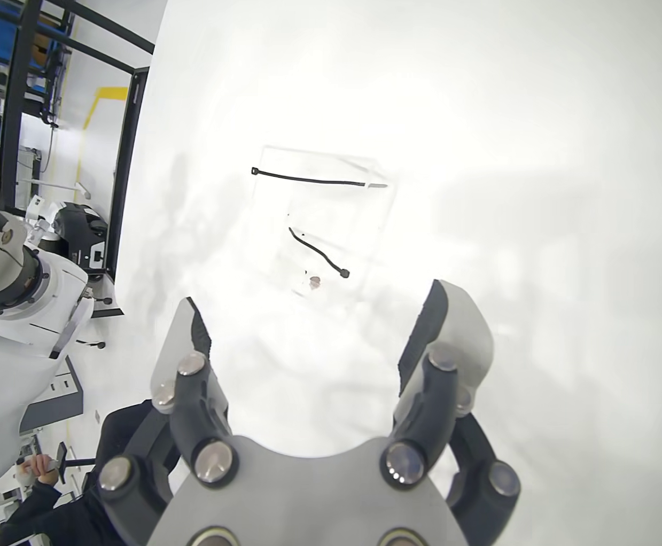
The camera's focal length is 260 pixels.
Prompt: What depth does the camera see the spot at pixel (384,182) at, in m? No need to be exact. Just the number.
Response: 0.19

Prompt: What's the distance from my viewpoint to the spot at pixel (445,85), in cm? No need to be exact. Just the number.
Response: 16

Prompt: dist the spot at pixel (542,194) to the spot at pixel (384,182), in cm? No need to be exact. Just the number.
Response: 9

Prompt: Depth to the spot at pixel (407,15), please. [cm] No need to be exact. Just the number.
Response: 17

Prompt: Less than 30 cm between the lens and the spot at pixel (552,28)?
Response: yes

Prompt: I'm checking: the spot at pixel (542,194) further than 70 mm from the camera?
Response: yes

